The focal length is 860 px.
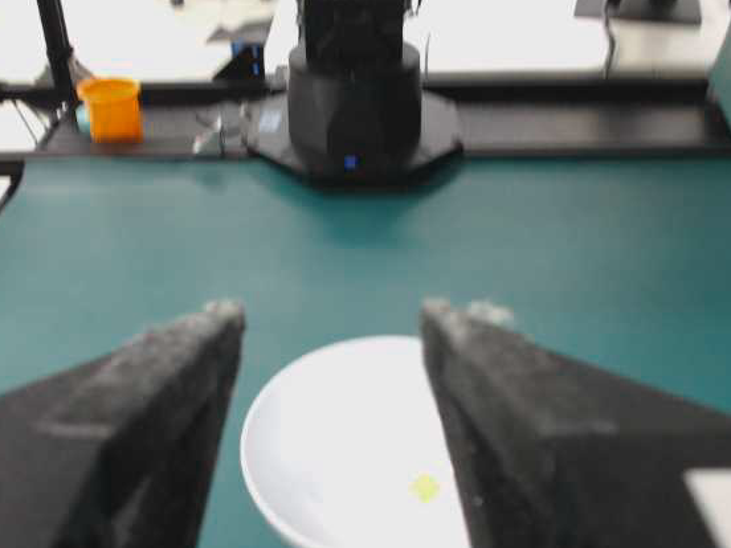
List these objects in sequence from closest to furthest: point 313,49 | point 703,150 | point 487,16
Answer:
1. point 313,49
2. point 703,150
3. point 487,16

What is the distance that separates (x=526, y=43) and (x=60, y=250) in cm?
69.6

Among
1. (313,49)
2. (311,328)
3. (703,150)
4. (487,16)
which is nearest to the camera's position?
(311,328)

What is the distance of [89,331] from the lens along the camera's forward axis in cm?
59.4

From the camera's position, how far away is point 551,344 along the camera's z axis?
1.965ft

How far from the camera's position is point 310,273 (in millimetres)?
664

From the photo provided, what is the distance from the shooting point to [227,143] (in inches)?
33.23

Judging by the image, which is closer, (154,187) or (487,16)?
(154,187)

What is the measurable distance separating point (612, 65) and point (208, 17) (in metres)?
2.32

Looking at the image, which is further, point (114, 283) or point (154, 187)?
point (154, 187)

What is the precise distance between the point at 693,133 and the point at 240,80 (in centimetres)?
48.9

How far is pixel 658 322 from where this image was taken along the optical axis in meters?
0.62

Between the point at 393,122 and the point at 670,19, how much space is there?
64.6cm

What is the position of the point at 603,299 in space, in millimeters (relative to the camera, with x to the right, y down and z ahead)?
(177, 19, 645)

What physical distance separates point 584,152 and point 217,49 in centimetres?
214.7

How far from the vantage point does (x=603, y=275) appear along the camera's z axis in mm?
673

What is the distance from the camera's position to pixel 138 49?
2.78m

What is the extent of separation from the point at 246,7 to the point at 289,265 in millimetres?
2768

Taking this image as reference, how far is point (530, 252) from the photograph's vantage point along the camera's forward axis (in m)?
0.70

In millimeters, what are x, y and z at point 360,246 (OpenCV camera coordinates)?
(-4, -22, 701)

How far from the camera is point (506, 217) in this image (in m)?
0.75

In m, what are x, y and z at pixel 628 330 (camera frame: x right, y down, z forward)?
(0.186, 0.040, 0.614)

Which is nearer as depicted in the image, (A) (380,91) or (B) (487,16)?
(A) (380,91)
